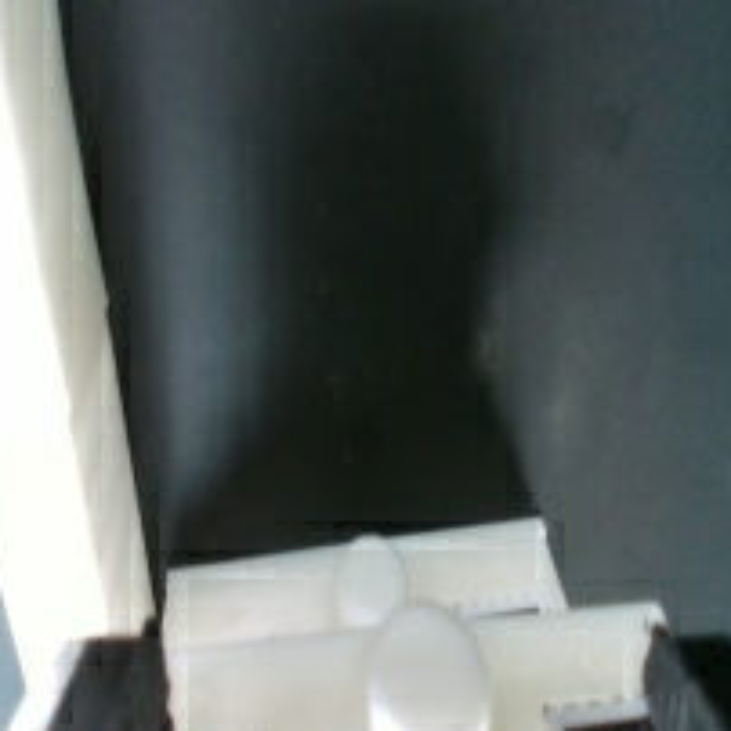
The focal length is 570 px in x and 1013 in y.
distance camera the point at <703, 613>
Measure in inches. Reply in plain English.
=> The camera sees the point at <703, 613> at a depth of 7.8 inches.
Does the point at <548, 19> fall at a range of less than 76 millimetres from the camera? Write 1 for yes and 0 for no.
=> 0
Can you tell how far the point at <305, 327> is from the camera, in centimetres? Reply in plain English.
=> From where the picture was taken, the point at <305, 327> is about 15.0 centimetres away.
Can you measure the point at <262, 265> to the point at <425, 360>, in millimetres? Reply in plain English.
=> The vector from the point at <262, 265> to the point at <425, 360> has a length of 46 millimetres.
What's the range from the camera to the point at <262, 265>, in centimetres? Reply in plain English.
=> The point at <262, 265> has a depth from the camera of 14.4 centimetres.
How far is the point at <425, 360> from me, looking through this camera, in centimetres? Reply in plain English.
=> In camera coordinates, the point at <425, 360> has a depth of 15.7 centimetres.
